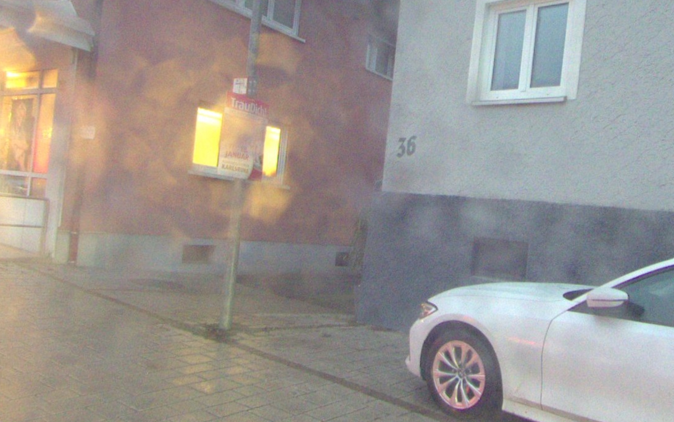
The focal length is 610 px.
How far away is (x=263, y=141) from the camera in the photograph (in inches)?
267

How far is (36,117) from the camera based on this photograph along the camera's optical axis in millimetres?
10784

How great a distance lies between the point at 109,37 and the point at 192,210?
3.21 metres

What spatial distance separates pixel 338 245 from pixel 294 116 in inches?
130

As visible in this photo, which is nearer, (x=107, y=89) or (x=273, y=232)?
(x=107, y=89)

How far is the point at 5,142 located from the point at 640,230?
11631 millimetres

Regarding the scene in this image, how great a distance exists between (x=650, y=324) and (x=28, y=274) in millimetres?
8098

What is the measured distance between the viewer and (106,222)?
35.3ft

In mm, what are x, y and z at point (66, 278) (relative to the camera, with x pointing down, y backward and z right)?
(915, -8913, -3690)

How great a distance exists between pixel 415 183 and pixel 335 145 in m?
7.36

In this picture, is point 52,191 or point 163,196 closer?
point 52,191

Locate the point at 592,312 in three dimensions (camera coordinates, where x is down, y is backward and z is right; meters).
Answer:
(0.60, -3.61, 1.59)

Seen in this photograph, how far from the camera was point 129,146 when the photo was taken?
11.0 metres

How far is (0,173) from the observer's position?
38.9 feet

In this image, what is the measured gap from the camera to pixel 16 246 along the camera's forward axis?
1090 cm

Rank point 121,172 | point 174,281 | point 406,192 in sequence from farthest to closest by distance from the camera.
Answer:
point 174,281, point 121,172, point 406,192

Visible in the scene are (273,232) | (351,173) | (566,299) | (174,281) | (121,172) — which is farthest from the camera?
(351,173)

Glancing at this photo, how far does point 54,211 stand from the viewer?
1022cm

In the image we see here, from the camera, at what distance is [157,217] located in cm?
1144

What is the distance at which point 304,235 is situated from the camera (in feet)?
46.9

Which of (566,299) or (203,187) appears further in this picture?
(203,187)

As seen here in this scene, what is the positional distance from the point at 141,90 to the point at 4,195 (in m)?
2.69

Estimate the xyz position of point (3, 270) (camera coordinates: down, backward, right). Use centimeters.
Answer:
(80, -883, -447)
